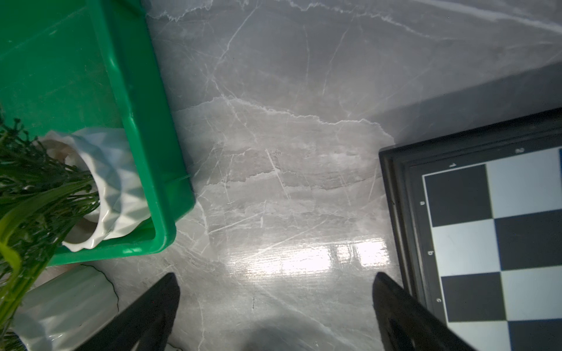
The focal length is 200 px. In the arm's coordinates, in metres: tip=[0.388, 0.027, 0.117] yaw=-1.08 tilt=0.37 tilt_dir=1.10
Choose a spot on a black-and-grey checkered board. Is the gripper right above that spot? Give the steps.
Black-and-grey checkered board: at (494, 208)
Spot straight below the gripper: (299, 209)
Offset right in the image ≈ 0.131 m
Offset up in the image ≈ 0.024 m
Image right, in the arm's axes = (cos(yaw), sin(yaw)) = (cos(-1.08), sin(-1.08)) = (0.471, -0.882)
Image up, in the arm's axes = (-sin(yaw), cos(yaw)) = (0.882, 0.471)
Move = offset right × image right + offset up × image up = 0.131 × (0.471, -0.882) + 0.024 × (0.882, 0.471) = (0.083, -0.104) m
Goal = tip + move = (0.388, 0.027) + (0.083, -0.104) = (0.471, -0.077) m
Distance to move = √(0.083² + (-0.104)²) = 0.133 m
Lined up (within 0.02 m)? 0.133 ≥ 0.02, so no
